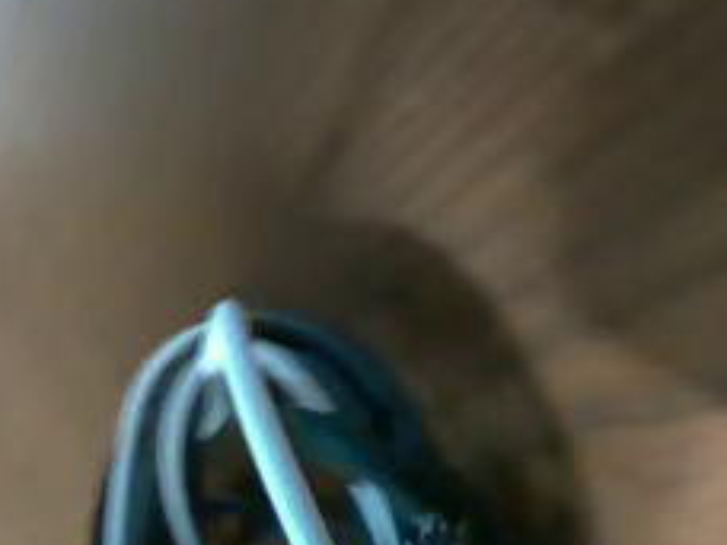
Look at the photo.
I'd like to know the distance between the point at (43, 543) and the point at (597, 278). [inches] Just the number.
9.3

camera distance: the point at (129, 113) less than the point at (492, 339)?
no

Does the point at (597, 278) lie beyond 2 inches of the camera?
yes

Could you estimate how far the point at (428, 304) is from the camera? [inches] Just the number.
5.7

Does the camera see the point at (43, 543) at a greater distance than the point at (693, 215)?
yes

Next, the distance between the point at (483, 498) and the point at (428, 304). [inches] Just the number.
1.1

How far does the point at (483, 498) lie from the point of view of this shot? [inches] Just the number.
5.7

